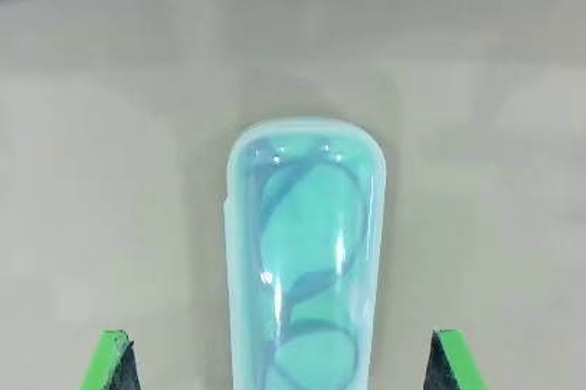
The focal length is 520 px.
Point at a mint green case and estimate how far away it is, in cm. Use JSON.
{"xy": [307, 177], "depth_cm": 19.7}
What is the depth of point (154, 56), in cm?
19.1
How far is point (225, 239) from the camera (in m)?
0.221
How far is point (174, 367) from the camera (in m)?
0.245
